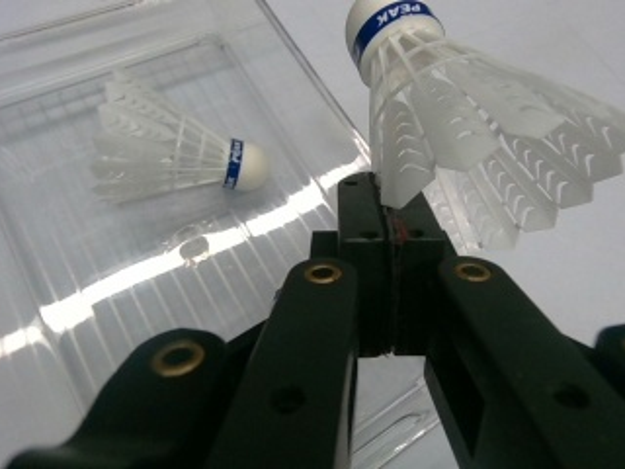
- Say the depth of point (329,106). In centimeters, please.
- 27.0 cm
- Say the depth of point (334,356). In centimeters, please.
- 6.1 cm
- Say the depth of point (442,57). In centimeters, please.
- 10.0 cm
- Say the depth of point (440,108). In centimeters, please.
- 9.5 cm
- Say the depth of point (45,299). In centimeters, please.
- 21.6 cm
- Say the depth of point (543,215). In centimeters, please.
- 11.3 cm
